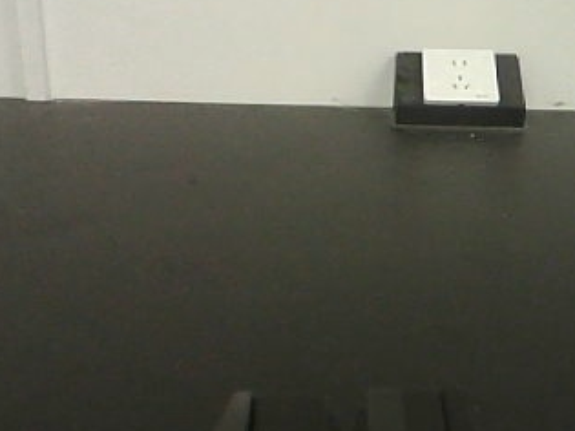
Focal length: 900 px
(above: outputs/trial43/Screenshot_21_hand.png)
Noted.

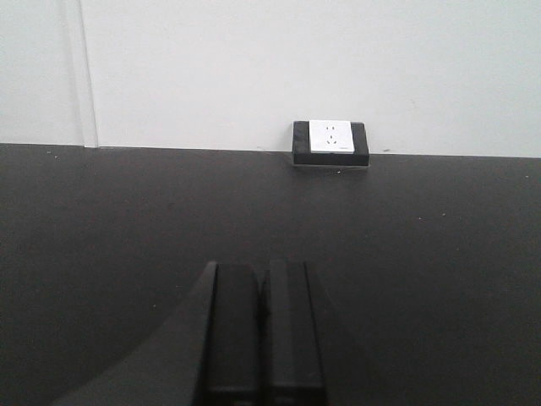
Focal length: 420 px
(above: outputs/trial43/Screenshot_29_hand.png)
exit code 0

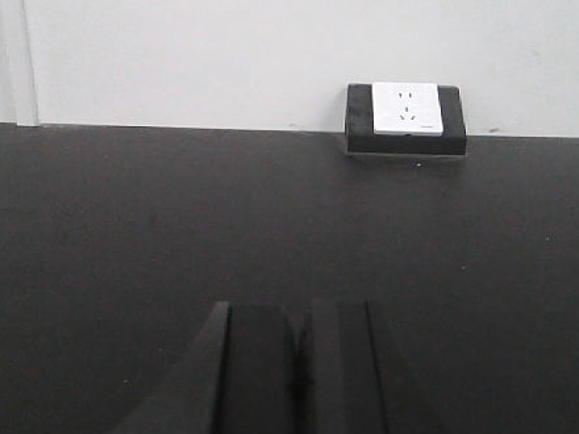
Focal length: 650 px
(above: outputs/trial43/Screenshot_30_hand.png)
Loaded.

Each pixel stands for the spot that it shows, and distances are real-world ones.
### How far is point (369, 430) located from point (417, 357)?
14.1 inches

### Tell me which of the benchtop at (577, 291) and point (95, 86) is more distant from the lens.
Point (95, 86)

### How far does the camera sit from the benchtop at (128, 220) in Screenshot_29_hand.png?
22.8 inches

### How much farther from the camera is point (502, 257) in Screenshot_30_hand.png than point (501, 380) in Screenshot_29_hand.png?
8.9 inches

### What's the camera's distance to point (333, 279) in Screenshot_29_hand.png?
18.0 inches

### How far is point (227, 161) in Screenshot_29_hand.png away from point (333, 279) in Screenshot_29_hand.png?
16.8 inches

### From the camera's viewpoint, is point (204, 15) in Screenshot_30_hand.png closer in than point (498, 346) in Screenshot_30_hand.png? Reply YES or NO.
NO

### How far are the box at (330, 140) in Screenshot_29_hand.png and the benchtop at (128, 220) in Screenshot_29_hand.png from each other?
16.9 inches

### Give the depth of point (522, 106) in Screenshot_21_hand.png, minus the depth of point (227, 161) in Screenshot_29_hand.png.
6.7 inches

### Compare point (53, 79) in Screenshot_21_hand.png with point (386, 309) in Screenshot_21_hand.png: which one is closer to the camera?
Point (386, 309) in Screenshot_21_hand.png

